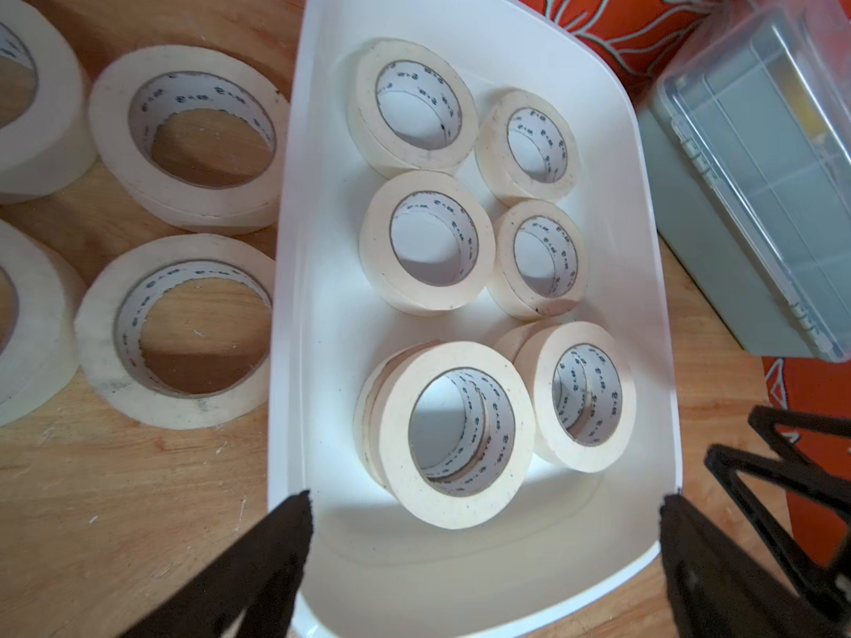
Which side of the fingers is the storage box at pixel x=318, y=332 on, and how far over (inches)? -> left 4.9
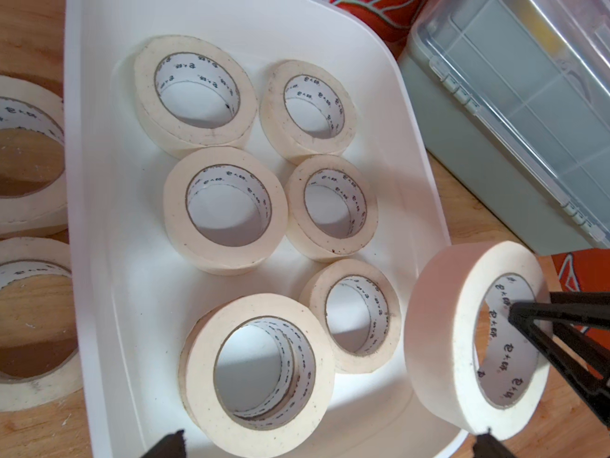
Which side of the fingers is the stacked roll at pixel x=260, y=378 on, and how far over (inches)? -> left 2.4
